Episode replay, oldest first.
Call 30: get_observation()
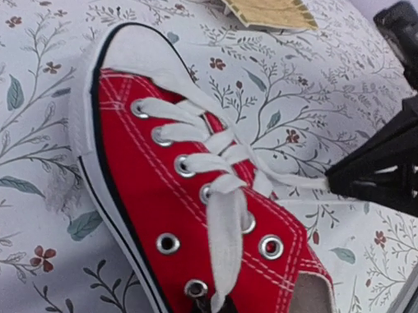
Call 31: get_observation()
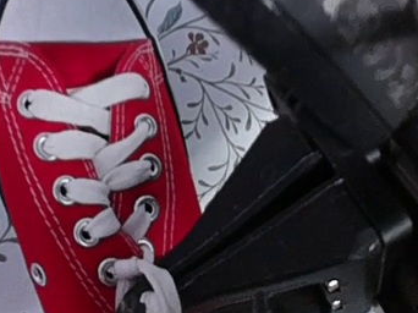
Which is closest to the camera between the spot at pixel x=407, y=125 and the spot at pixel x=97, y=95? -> the spot at pixel x=407, y=125
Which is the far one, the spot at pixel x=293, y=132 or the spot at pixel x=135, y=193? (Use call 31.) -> the spot at pixel x=135, y=193
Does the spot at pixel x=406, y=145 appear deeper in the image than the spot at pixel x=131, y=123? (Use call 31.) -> no
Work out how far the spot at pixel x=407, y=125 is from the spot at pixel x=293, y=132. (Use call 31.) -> about 1.3 inches
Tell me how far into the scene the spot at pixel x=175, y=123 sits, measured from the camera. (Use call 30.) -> about 5.2 inches
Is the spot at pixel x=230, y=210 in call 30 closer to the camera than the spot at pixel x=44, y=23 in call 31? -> yes
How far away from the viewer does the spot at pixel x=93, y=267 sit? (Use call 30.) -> about 5.4 inches
